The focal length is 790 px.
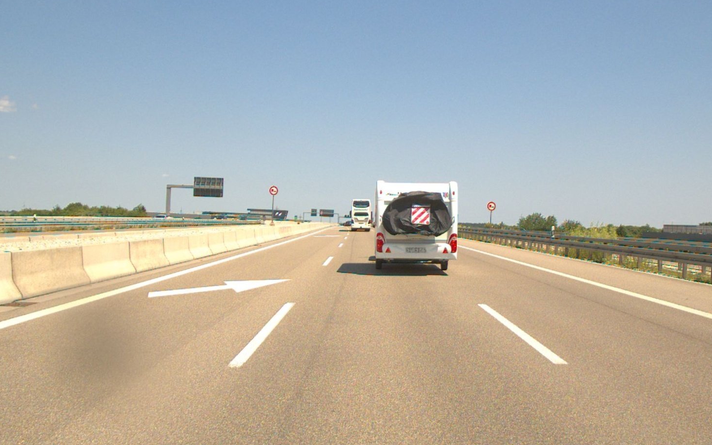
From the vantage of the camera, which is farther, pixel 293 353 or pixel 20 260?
pixel 20 260

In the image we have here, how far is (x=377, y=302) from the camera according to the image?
14667 millimetres

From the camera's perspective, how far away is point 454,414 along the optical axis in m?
6.34

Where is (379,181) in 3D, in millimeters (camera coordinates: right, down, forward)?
(621, -1022, 20751)

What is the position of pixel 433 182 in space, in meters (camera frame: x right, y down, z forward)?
(2.05, -1.02, 20.87)

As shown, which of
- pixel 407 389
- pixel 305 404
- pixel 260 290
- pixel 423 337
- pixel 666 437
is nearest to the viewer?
pixel 666 437

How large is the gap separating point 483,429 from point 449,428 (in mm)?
257

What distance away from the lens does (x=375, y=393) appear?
6980 mm

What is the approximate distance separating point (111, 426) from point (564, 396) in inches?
148

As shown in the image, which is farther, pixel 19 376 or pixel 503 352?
pixel 503 352

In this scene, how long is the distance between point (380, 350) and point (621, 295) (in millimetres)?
9027

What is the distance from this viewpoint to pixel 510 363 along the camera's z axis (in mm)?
8446

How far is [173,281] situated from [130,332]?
8.33m

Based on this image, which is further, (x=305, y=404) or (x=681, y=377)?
(x=681, y=377)

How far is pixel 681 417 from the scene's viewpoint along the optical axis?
6.16 metres

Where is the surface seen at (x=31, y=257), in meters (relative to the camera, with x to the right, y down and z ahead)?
(-6.09, 0.62, 15.08)

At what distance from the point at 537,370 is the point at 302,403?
274 centimetres

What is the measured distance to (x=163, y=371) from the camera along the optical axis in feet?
26.1

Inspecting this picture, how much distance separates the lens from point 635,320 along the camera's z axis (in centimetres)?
1235

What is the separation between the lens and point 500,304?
47.6ft

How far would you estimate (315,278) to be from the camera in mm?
20319

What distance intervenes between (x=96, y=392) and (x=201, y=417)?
4.47 ft

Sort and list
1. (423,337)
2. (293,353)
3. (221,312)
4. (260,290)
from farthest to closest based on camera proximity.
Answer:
(260,290) > (221,312) > (423,337) > (293,353)
